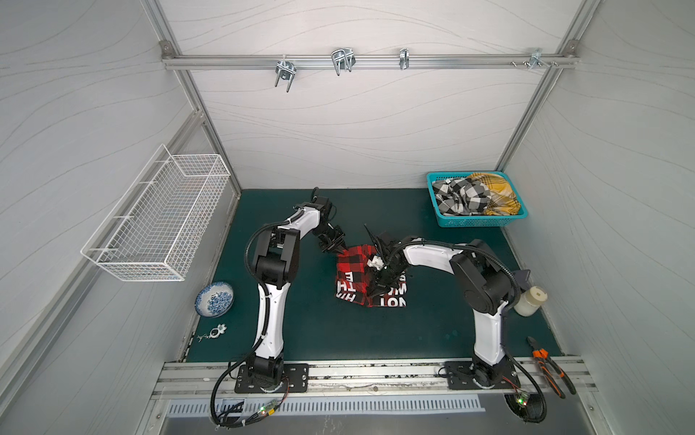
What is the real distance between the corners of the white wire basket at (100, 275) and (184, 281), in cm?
16.5
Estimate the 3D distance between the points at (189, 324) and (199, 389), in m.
0.231
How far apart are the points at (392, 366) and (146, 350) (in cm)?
67.8
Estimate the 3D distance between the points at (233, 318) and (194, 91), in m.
0.768
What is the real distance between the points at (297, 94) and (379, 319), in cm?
81.0
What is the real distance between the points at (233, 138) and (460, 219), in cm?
95.9
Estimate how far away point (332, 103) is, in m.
0.951
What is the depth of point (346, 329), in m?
0.847
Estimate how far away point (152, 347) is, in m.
0.730
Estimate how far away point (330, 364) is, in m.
0.785
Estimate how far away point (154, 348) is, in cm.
73.4
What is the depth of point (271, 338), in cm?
63.6
